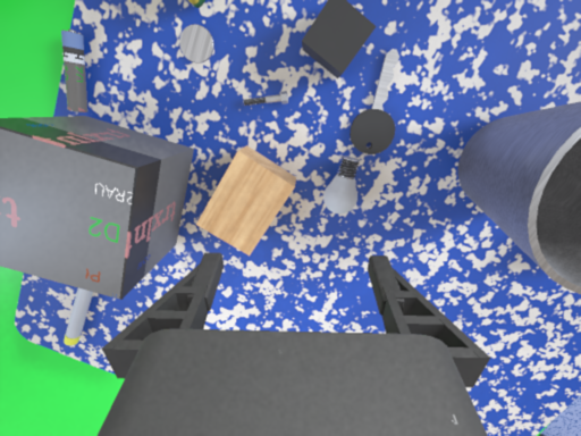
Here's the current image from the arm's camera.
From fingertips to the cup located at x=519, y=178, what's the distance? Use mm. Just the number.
100
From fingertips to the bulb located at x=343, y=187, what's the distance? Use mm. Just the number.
65
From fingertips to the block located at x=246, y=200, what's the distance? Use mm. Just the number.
58
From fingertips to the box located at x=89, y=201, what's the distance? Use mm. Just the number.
99
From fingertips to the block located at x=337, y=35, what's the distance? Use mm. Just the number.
114
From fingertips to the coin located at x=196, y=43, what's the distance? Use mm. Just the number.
141
